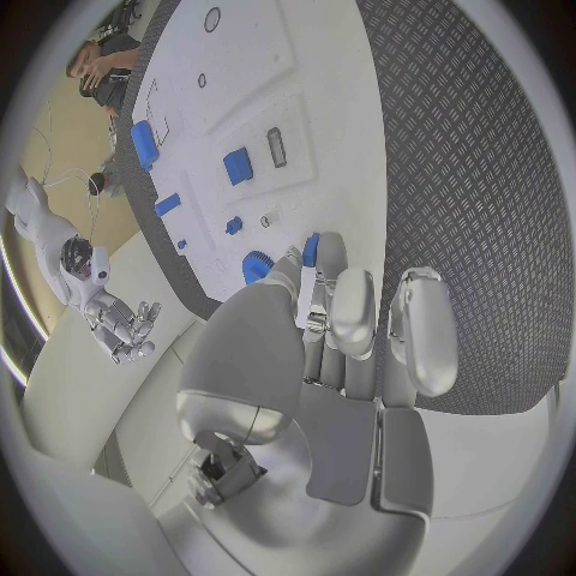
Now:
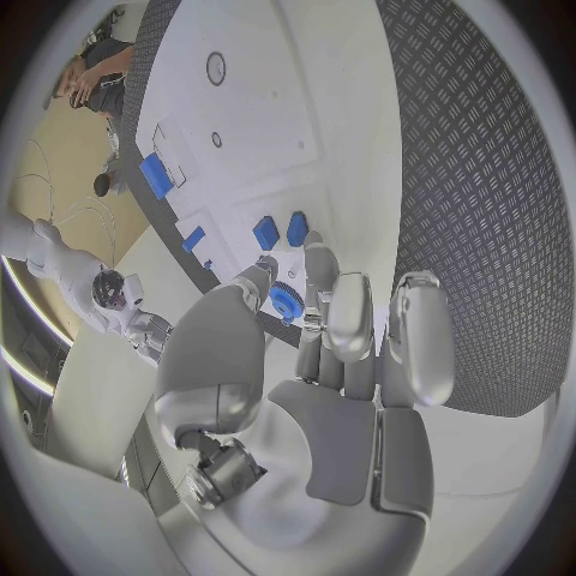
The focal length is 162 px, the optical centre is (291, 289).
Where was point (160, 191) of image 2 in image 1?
[144, 156]
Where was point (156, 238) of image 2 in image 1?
[143, 245]
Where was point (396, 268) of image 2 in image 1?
[389, 191]
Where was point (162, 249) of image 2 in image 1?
[148, 257]
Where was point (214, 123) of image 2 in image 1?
[202, 66]
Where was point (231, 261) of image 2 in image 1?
[204, 233]
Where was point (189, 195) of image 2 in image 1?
[171, 161]
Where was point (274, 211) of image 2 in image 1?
[248, 140]
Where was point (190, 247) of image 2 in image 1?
[162, 210]
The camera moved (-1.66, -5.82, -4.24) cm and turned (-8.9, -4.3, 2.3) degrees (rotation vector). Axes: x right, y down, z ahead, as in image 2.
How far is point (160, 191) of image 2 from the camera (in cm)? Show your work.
Match in image 1: (144, 156)
Lens distortion: too large to triangulate
Depth by eye ≈ 19.2 cm
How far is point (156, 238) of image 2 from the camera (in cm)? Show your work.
Match in image 1: (143, 245)
Lens distortion: too large to triangulate
Depth by eye ≈ 114.1 cm
